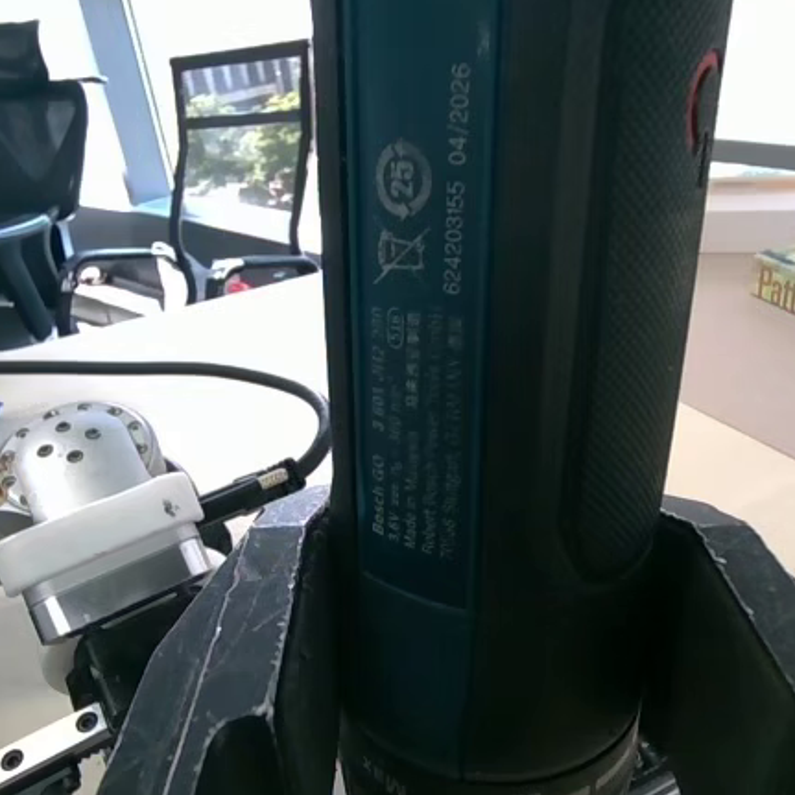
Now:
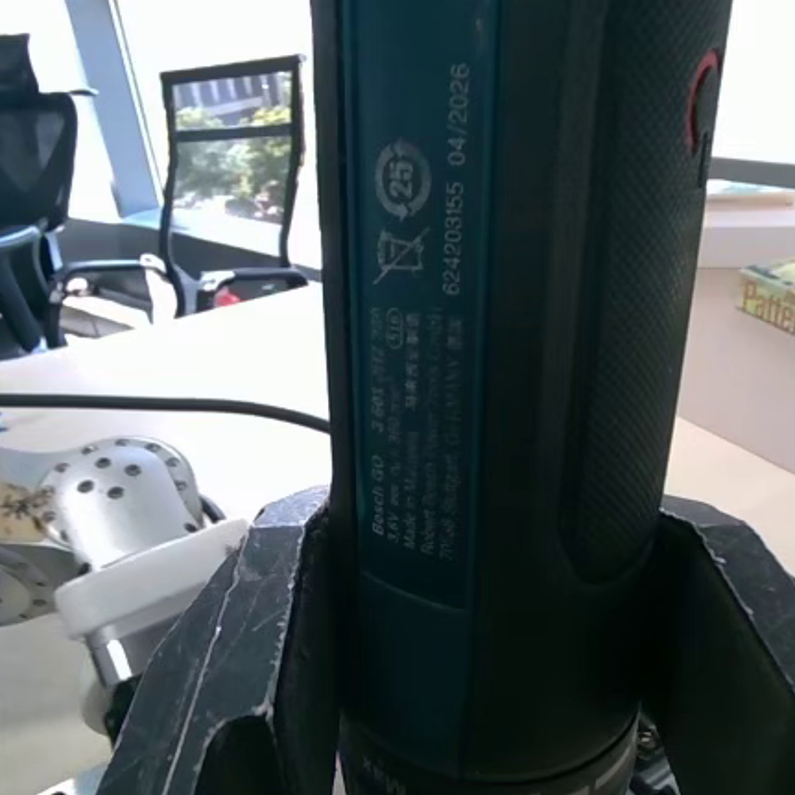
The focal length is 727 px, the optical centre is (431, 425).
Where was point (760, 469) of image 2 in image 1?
[775, 461]
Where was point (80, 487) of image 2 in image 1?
moved
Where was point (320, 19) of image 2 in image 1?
on the gripper
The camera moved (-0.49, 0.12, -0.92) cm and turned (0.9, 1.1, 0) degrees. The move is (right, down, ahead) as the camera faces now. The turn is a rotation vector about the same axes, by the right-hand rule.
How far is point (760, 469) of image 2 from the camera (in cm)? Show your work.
Same point in image 1: (775, 461)
Lens distortion: small
Without the rotation = (775, 461) rotated by (-0.9, -1.1, 0) degrees = (758, 472)
Parallax in y = 472 - 469 = 3 px, too small to triangulate
Depth ≈ 39.4 cm
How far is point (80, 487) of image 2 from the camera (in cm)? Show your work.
Same point in image 1: it moved, so can't triangulate
Depth ≈ 25.0 cm
